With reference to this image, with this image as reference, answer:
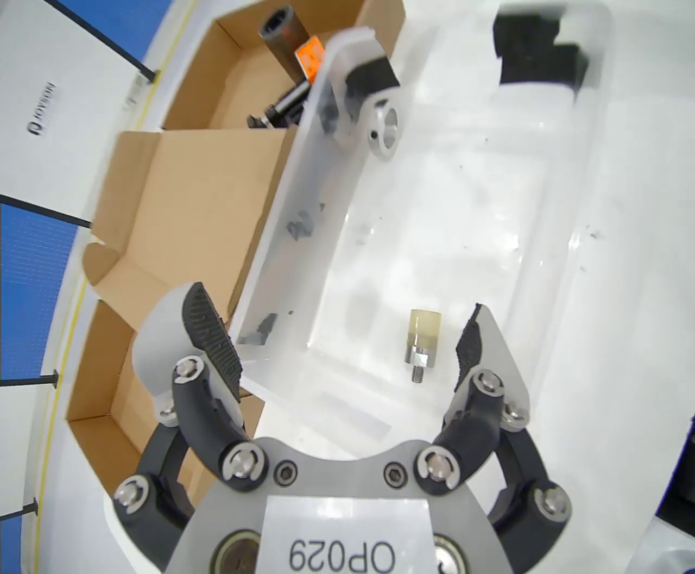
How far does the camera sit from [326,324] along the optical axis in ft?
0.899

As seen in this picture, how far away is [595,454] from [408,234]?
0.222m

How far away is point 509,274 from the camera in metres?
0.209

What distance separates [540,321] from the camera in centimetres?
19.4

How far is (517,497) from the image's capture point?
0.213 ft

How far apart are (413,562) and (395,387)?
19.4 cm

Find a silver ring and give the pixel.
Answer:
(383,128)

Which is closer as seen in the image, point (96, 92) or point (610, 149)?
point (610, 149)

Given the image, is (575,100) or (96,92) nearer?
(575,100)

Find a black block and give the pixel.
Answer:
(534,52)

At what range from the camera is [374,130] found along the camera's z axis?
24.1 cm

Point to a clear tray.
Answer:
(304, 217)

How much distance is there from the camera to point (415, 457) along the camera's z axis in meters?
0.062

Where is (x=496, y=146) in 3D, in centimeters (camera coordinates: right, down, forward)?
(14.4, -13.3, 22.7)

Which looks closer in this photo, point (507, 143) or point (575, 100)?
point (575, 100)

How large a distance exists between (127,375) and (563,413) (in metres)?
0.582

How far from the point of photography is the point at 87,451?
1.131 feet

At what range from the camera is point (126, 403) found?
0.413m

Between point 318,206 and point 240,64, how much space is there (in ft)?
1.292

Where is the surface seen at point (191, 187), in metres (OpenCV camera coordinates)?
(-0.189, -0.138, 0.331)

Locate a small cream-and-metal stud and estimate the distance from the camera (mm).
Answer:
(422,342), 213 mm
